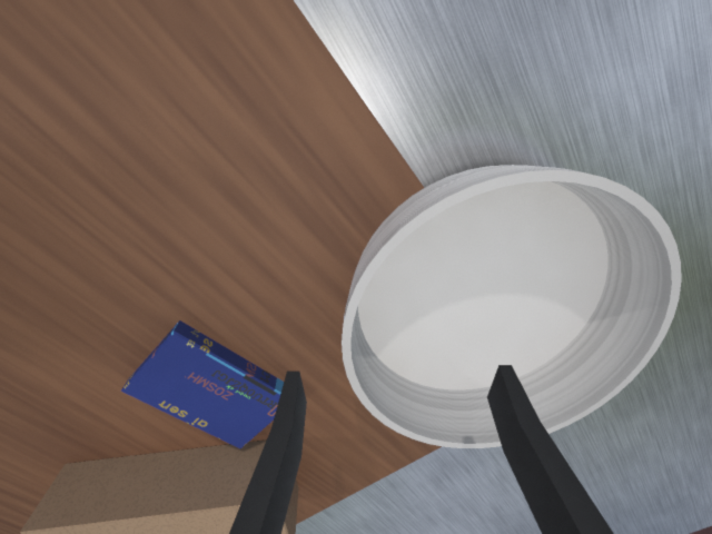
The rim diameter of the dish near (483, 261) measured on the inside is 13.0 cm.
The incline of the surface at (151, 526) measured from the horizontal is 0 degrees.
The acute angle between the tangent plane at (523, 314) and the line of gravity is 90 degrees.
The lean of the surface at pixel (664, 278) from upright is 6 degrees.
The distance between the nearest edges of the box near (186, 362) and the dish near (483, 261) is 4.2 cm.
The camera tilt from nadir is 28 degrees.
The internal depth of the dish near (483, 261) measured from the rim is 3.0 cm.
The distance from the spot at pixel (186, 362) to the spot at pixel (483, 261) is 14.6 cm.
